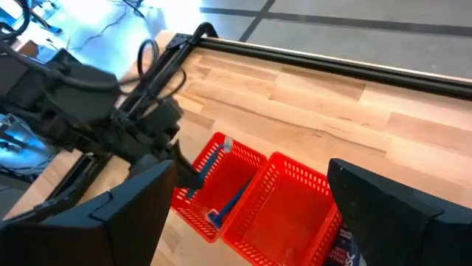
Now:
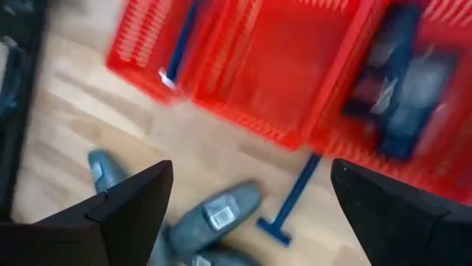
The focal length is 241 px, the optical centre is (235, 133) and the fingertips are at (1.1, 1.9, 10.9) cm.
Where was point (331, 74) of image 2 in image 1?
[318, 235]
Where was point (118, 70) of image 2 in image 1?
[177, 206]
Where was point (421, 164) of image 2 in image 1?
out of view
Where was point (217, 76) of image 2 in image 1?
[242, 221]
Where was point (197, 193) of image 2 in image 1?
out of view
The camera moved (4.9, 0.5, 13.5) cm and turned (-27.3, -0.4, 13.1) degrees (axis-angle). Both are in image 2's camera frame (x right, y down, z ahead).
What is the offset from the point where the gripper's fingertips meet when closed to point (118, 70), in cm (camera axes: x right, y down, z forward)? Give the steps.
Same point in image 1: (177, 206)
Lens distortion: small
Corrected for the turn = (177, 206) rotated by (27.3, 0.4, -13.1) degrees = (185, 100)
Parallax in x = 185 - 118 = 67 px
Pixels from centre = 185 - 235 = -50 px
Depth = (focal length · move right - pixels from centre · move ahead) / parallax = (241 · 4.9 - (-50) · 13.5) / 67 = (1180.9 - (-675)) / 67 = 1855.9 / 67 = 27.7 cm
Right of the camera = (x - centre x) · depth / focal length = (118 - 235) · 27.7 / 241 = -13.4 cm
Down from the camera = (y - centre y) · depth / focal length = (70 - 133) · 27.7 / 241 = -7.2 cm
Offset = (right, down, depth) - fingertips = (-13.4, -7.2, 27.7) - (1.1, 1.9, 10.9) = (-14.5, -9.1, 16.8) cm
Between the fingers? no
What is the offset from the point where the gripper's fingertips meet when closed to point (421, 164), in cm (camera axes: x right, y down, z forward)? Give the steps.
Same point in image 1: out of view, so can't triangulate
Depth ≈ 20.2 cm
Right of the camera ≈ 15.8 cm
Down from the camera ≈ 2.6 cm
Offset = (right, down, depth) - fingertips = (15.8, 2.6, 20.2) - (1.1, 1.9, 10.9) = (14.7, 0.7, 9.3) cm
Between the fingers? no
